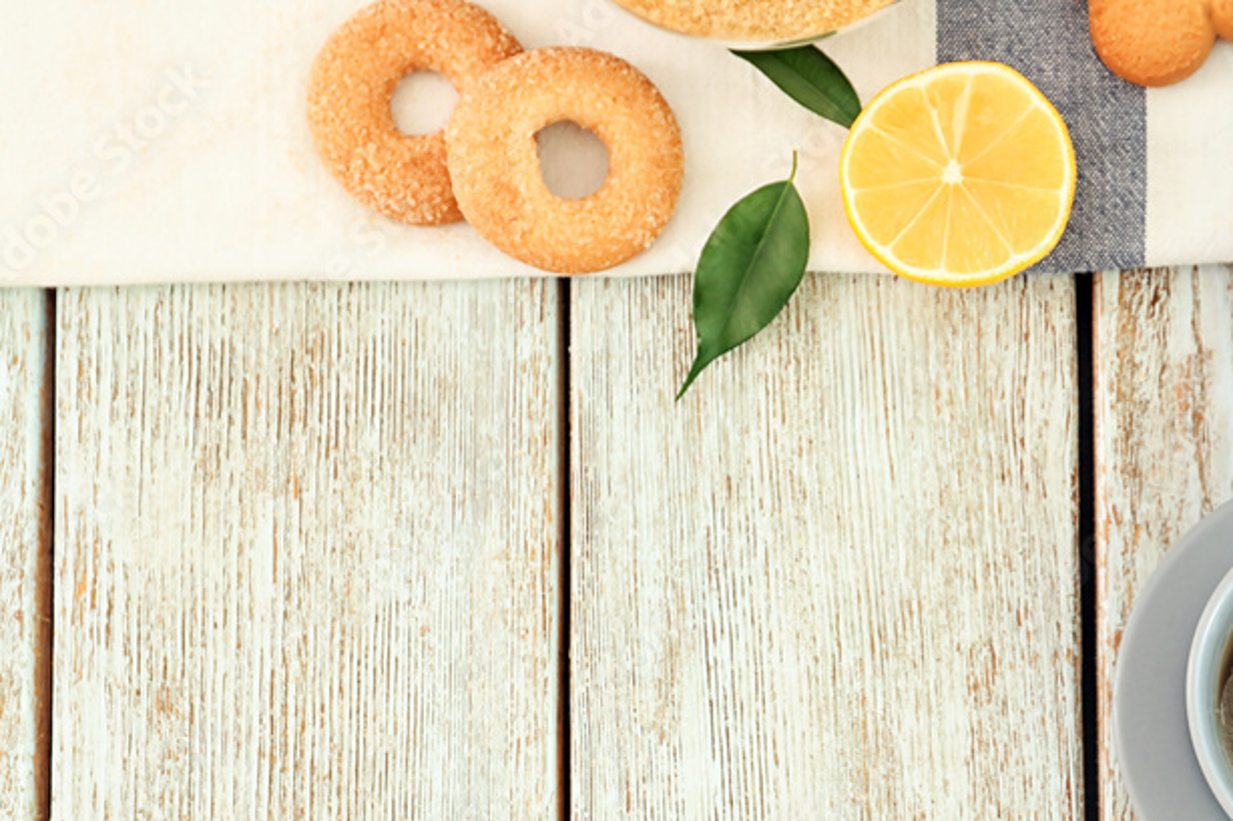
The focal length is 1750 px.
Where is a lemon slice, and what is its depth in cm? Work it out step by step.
Pixel: (958, 175)
Endpoints: (844, 197), (1073, 153)
Apparent size = √((1073 − 844)² + (197 − 153)²) = 233 px
Physical size ≈ 6.6 cm
Depth = focal length × physical size / apparent size = 1750 × 6.6 / 233 = 49.6 cm
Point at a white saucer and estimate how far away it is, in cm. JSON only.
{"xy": [1179, 771], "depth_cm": 49.3}
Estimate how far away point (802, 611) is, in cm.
53.3
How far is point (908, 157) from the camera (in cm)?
49.7
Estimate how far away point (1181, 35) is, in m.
0.505
